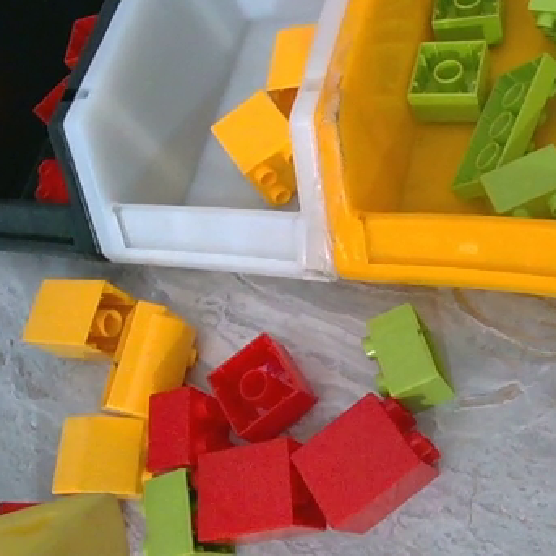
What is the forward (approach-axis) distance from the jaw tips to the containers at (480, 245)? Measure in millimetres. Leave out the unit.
144

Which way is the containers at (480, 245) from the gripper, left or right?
right

